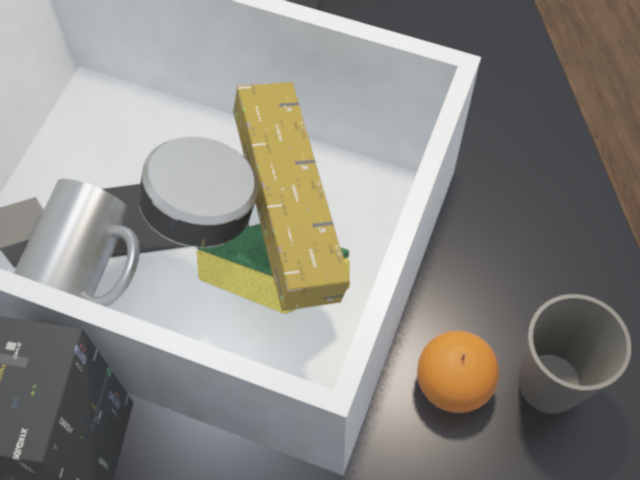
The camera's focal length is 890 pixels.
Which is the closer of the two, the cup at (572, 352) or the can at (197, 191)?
Pretty sure it's the can.

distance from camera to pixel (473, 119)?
It's roughly 86.2 centimeters from the lens.

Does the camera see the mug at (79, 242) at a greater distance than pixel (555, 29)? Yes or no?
No.

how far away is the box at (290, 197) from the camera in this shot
Estimated at 64.8 centimeters.

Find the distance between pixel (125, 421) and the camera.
72.1 centimeters.

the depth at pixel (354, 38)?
69.7 centimeters or so.

